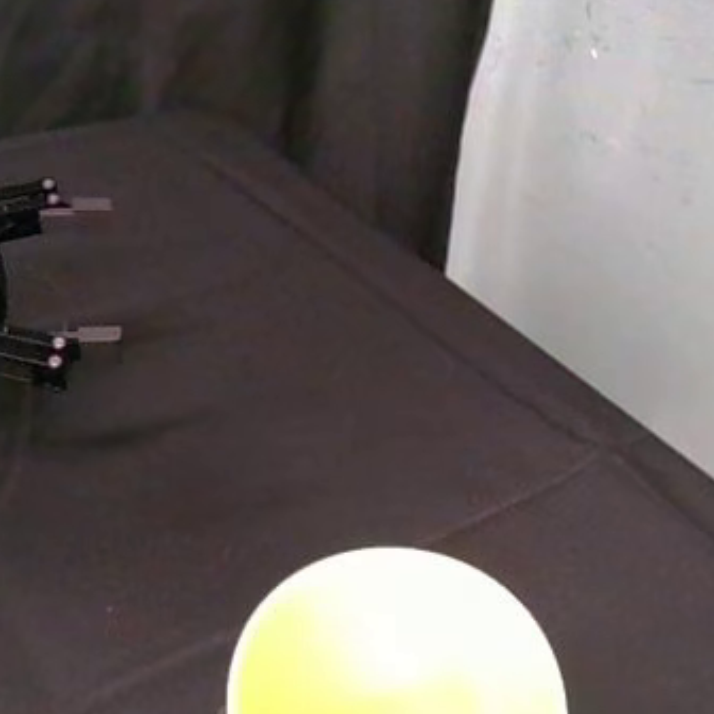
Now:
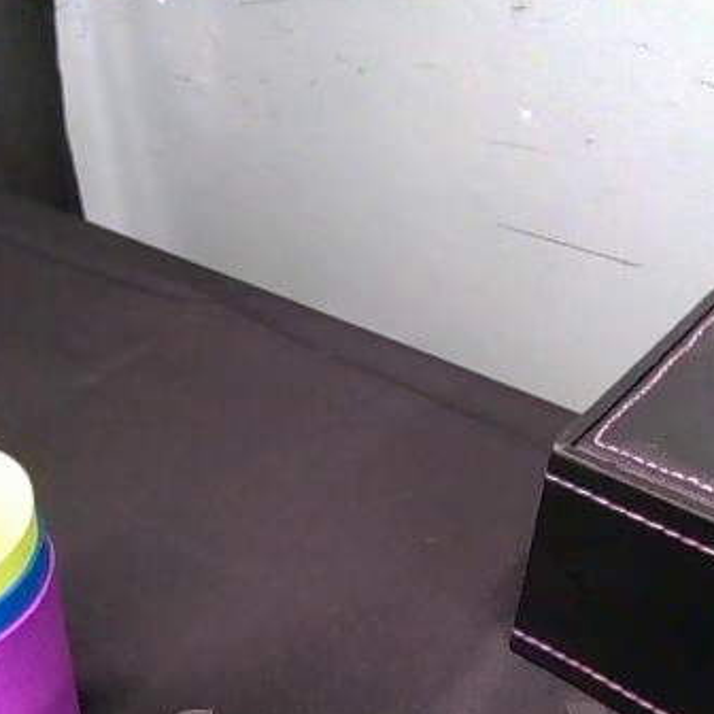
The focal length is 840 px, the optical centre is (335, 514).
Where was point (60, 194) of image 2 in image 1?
[426, 231]
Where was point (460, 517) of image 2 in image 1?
out of view
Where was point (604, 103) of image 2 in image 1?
out of view
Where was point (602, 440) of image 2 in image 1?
out of view
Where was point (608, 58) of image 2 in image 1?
out of view
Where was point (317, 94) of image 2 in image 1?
out of view
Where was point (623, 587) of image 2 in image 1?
out of view
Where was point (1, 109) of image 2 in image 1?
[394, 133]
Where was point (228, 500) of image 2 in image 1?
out of view
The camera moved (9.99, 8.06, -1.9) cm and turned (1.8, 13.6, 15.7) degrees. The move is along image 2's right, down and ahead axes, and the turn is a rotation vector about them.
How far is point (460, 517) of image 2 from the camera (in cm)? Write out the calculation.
Same point in image 1: out of view, so can't triangulate
Depth ≈ 36.0 cm
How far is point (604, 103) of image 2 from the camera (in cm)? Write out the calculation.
Same point in image 1: out of view, so can't triangulate
Depth ≈ 57.1 cm
